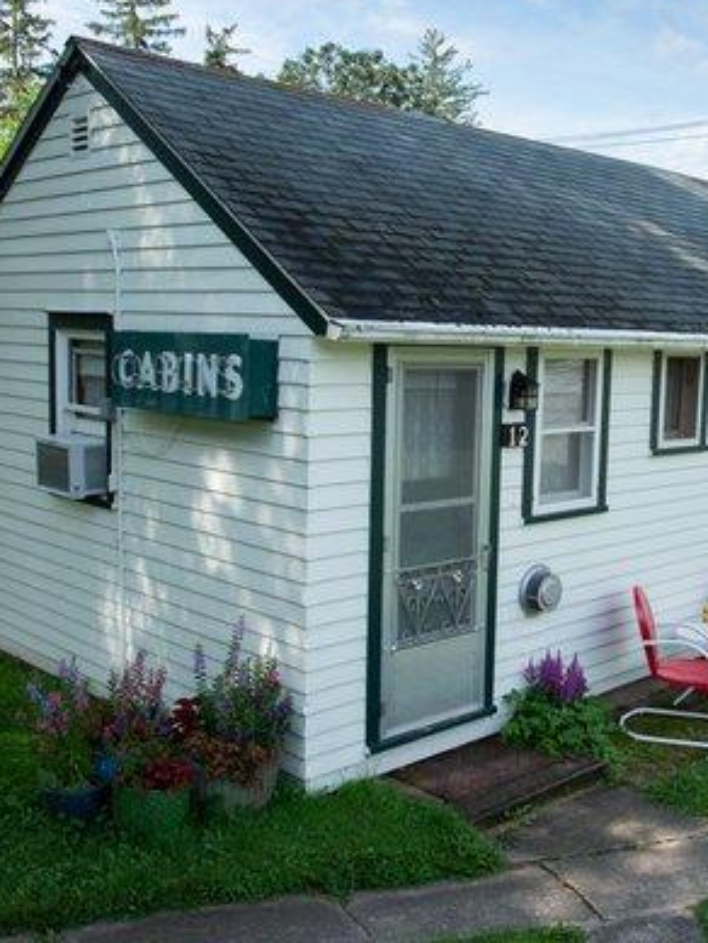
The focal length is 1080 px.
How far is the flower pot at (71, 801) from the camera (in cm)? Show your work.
Endpoints: (46, 804), (106, 800)
Actual size ≈ 32.0 cm
Apparent size = √((106 − 46)² + (804 − 800)²) = 60 px
Depth = focal length × actual size ÷ apparent size = 1080 × 32.0 ÷ 60 = 576.0 cm
